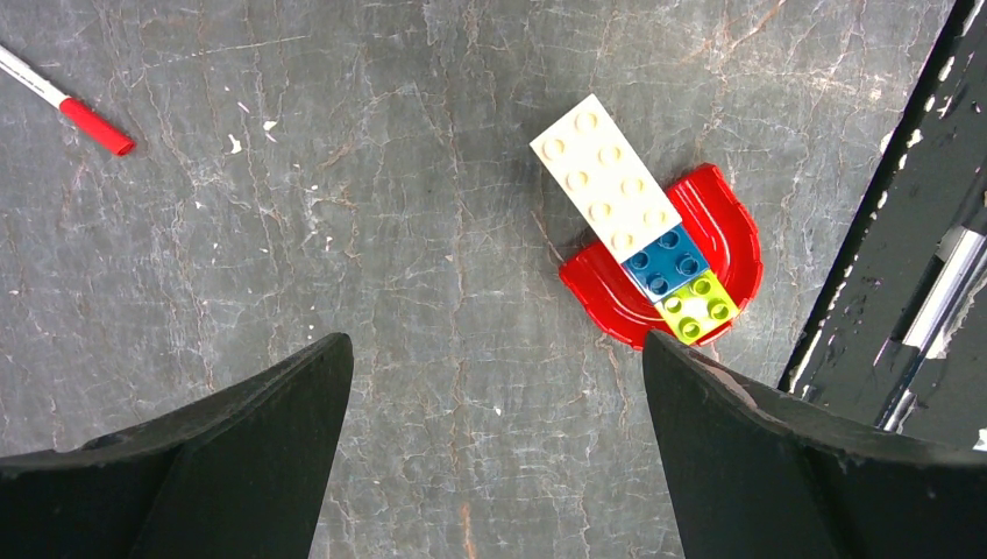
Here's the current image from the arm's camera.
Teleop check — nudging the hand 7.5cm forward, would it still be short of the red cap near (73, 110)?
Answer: Yes
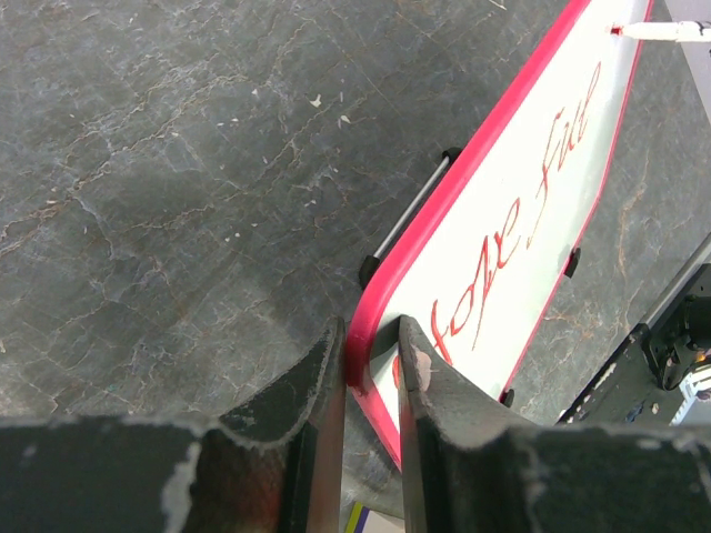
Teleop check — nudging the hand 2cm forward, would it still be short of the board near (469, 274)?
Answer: Yes
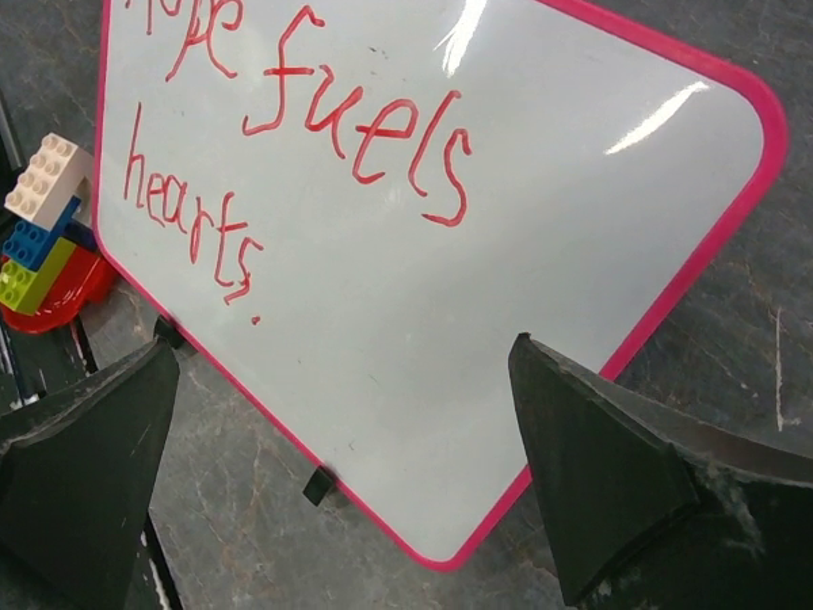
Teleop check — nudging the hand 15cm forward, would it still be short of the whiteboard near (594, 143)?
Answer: No
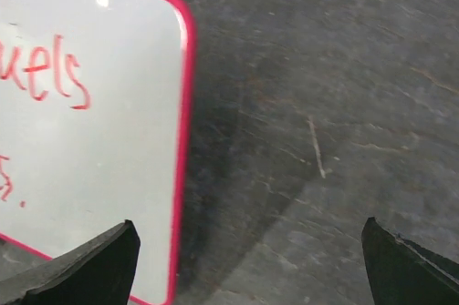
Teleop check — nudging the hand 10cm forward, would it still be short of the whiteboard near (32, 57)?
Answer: Yes
